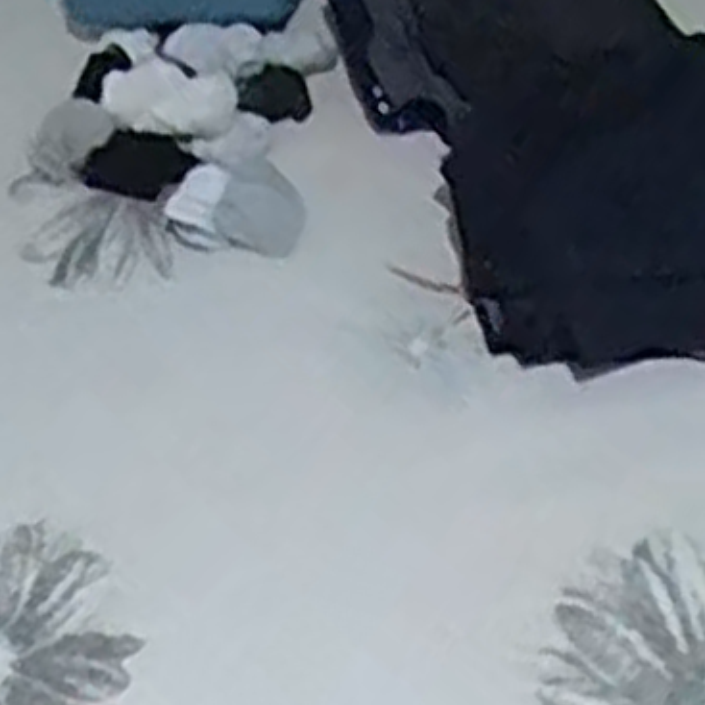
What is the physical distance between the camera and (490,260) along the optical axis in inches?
48.93

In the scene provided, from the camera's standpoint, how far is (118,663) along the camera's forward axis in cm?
105.9

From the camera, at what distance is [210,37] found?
1435 millimetres

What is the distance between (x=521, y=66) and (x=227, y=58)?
0.988 ft

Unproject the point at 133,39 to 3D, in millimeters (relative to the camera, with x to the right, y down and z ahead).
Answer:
(-226, -321, 1442)

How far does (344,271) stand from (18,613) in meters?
0.399

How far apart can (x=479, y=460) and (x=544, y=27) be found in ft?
1.445

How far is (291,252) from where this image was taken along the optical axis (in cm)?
130.8

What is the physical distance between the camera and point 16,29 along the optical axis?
1488mm

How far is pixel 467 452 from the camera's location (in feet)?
3.862

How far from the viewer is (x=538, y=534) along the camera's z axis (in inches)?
44.27

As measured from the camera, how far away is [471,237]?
1262 millimetres

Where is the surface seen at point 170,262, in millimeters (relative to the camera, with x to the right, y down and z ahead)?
(-167, -84, 1315)

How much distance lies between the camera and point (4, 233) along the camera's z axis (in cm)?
135.5

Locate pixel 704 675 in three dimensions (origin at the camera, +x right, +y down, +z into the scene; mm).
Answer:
(237, 215, 986)

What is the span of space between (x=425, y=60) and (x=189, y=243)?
0.942ft

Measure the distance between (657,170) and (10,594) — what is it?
630mm
